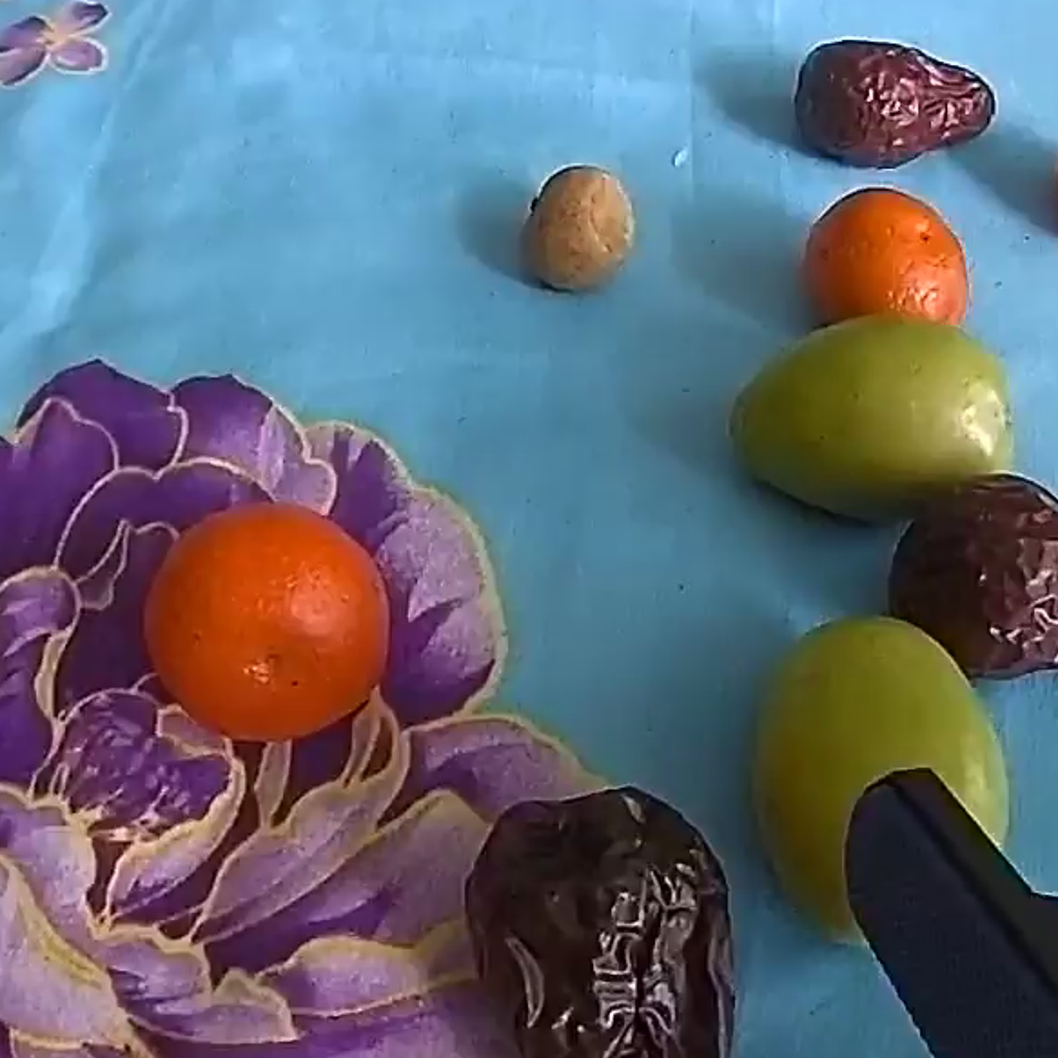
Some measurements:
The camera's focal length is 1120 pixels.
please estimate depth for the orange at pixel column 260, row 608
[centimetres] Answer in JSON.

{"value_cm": 16.8}

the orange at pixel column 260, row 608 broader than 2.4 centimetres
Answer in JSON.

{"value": true}

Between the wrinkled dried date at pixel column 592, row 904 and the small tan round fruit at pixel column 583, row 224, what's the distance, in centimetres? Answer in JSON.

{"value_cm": 14.0}

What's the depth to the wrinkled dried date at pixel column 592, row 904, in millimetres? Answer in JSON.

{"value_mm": 136}

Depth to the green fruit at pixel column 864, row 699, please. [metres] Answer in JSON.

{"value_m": 0.148}

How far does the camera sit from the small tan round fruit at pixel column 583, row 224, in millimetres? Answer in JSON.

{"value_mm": 226}

